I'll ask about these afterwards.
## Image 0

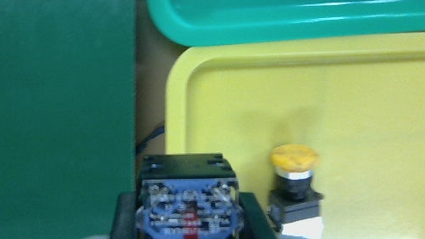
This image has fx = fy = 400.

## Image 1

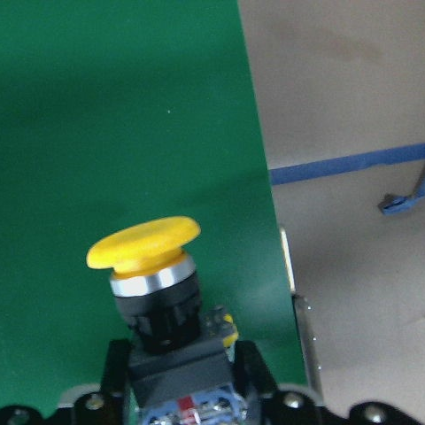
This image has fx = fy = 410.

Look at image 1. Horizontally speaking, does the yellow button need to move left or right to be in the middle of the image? Right
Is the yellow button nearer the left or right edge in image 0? Right
